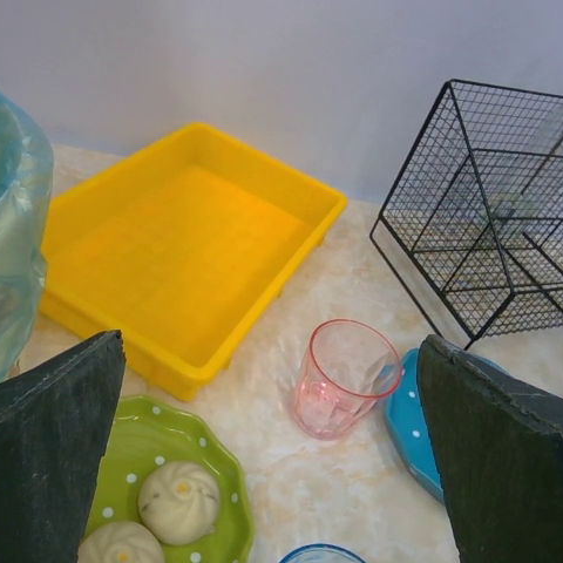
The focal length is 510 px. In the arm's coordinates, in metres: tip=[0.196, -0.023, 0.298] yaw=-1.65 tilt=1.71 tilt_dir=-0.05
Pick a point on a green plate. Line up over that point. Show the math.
Green plate: pixel (162, 434)
Spot straight below the gripper: below the picture
Offset right in the picture: about -0.017 m
Offset up in the picture: about 0.132 m
Picture right, in the arm's axes = (cos(yaw), sin(yaw)) = (cos(-1.65), sin(-1.65)) = (-0.079, -0.997)
Picture up, in the arm's axes = (-sin(yaw), cos(yaw)) = (0.997, -0.079)
Move = offset right * picture right + offset up * picture up = -0.017 * (-0.079, -0.997) + 0.132 * (0.997, -0.079) = (0.133, 0.007) m
New position = tip + move = (0.196, -0.023) + (0.133, 0.007) = (0.329, -0.016) m
Length of the move = sqrt(0.133^2 + 0.007^2) = 0.133 m
Lined up before the move (within 0.02 m)? 0.133 >= 0.02, so no
